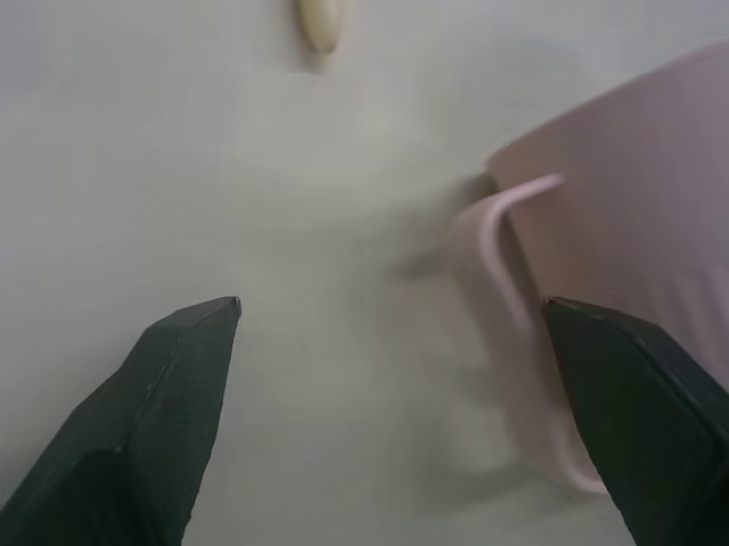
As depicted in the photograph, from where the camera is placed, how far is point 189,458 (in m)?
0.072

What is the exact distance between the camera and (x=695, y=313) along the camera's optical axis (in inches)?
3.66

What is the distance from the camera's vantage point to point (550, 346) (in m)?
0.096

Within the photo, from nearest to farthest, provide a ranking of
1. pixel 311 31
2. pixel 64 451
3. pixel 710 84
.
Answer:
pixel 64 451
pixel 710 84
pixel 311 31

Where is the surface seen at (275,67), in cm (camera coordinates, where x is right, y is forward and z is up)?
(-2.8, 14.1, 6.6)

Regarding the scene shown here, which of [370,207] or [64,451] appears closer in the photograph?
[64,451]

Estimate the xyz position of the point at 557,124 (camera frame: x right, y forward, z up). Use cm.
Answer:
(4.6, 10.6, 3.6)

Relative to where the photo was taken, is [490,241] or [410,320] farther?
[410,320]

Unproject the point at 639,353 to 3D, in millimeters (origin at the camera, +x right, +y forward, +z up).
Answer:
(42, 68, -12)

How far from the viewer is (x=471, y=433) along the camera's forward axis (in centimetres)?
14.6

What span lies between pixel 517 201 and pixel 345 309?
0.195 ft

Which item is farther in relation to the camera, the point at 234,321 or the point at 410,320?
the point at 410,320

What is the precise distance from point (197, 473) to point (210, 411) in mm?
11

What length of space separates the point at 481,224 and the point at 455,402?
0.217 ft

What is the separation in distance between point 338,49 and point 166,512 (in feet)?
0.455

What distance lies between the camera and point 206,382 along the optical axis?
8.0 centimetres

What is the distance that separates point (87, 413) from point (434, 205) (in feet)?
0.391

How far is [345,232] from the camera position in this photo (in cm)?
14.2

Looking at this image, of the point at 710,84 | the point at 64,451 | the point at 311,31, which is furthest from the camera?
the point at 311,31

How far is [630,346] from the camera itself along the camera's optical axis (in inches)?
2.74

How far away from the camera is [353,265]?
0.465 feet

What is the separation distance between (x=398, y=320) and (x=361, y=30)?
98 millimetres

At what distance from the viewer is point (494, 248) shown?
0.108 meters
